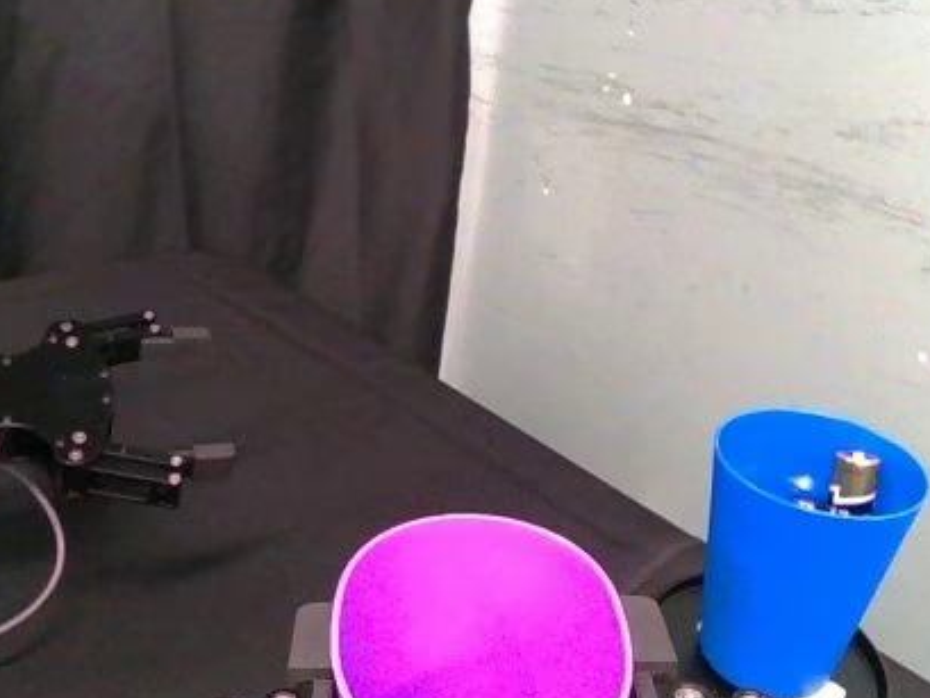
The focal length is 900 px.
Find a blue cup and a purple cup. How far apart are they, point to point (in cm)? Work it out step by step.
Blue cup: at (792, 571), depth: about 26.5 cm
Purple cup: at (480, 628), depth: about 16.9 cm
Offset in the image plane: about 10.1 cm
Depth offset = 26.5 - 16.9 = 9.6 cm
Straight-line distance = sqrt(offset in the image plane^2 + depth offset^2) = sqrt(10.1^2 + 9.6^2) = 13.9 cm
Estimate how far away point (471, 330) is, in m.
1.107
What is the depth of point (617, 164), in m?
0.880
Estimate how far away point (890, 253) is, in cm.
69.7
